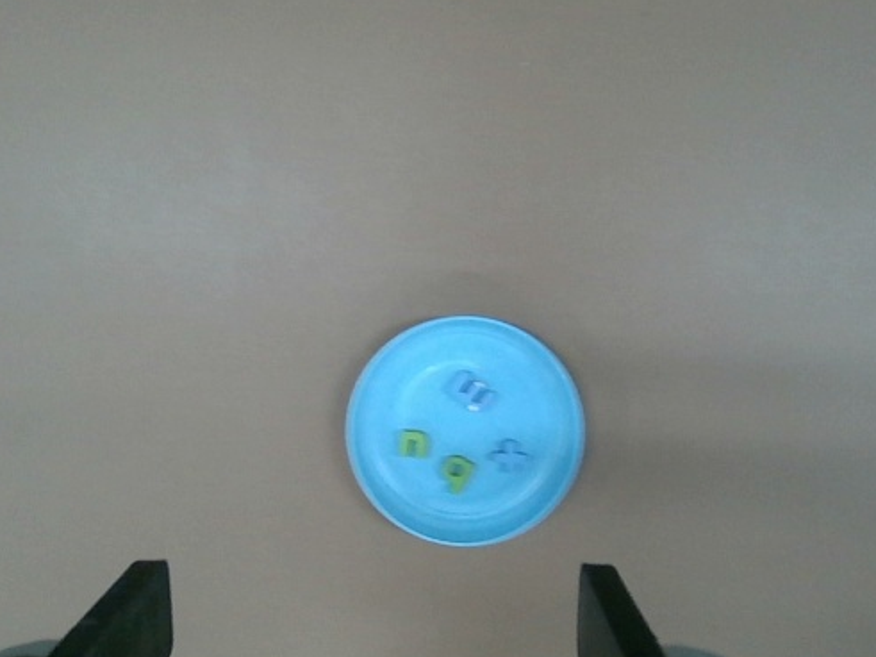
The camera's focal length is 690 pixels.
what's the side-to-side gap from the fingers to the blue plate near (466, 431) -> Looks like 5.2cm right.
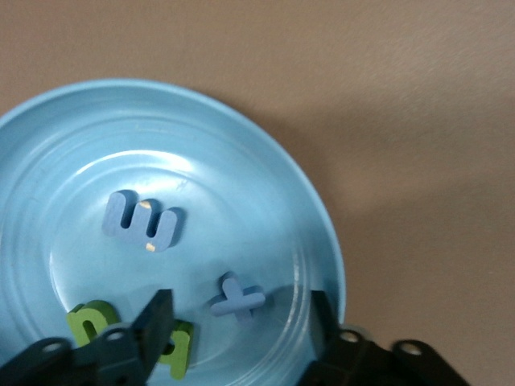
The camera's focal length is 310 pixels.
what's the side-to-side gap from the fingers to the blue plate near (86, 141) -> Looks like 7.6cm left.
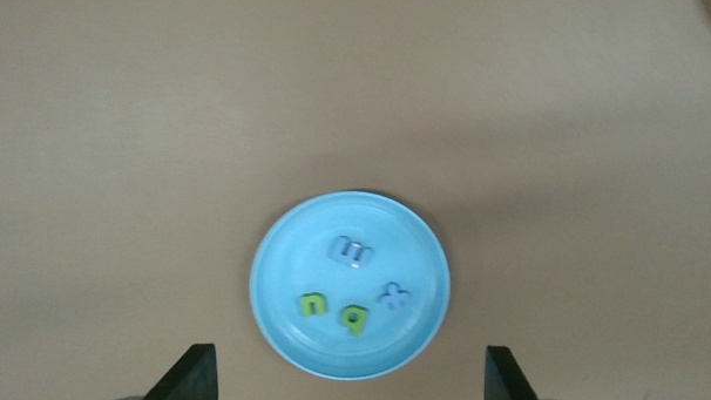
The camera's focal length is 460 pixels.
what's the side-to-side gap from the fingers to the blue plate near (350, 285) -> Looks like 2.1cm left.
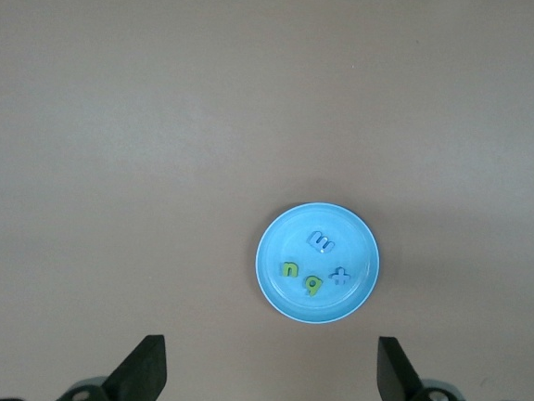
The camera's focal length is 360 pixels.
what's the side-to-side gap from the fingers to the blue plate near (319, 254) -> Looks like 5.1cm right.
